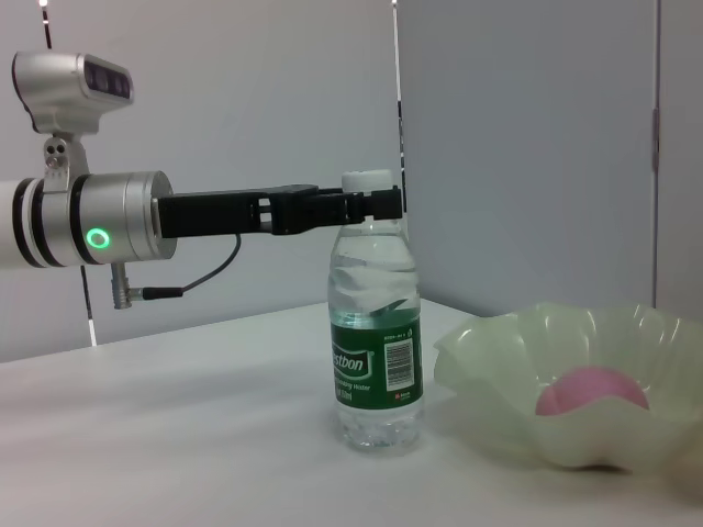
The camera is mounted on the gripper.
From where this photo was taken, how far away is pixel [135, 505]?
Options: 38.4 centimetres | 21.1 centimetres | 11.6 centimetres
38.4 centimetres
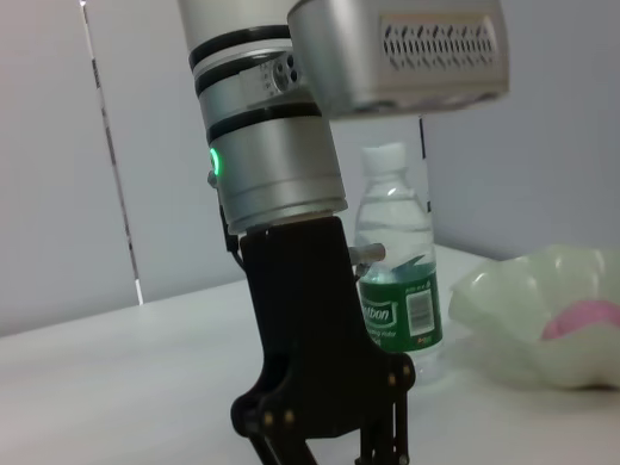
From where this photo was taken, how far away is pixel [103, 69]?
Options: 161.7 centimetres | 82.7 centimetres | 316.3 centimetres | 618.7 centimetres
82.7 centimetres
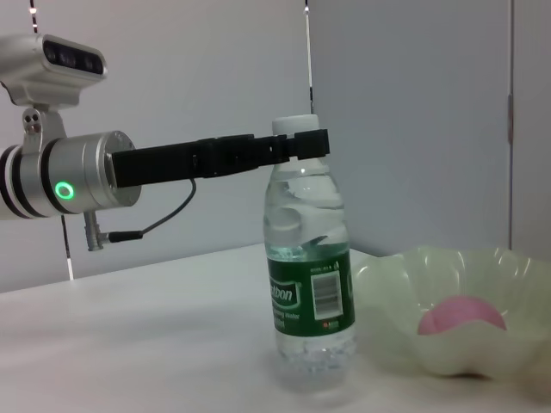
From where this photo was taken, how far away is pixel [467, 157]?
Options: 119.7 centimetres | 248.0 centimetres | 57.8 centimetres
57.8 centimetres
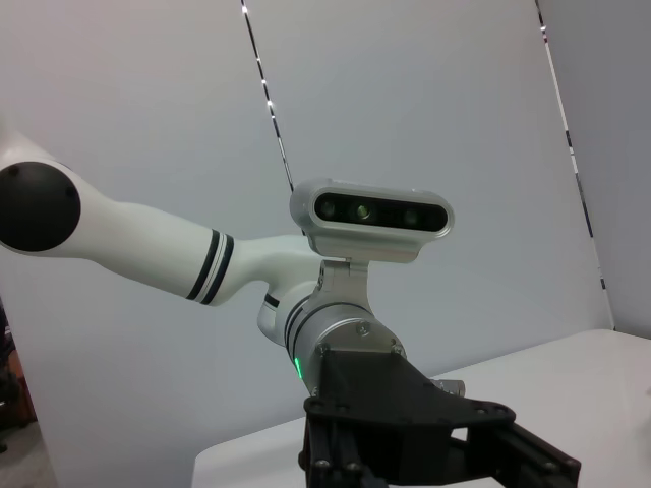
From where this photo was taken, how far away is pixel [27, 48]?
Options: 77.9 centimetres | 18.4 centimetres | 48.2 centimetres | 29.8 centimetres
77.9 centimetres
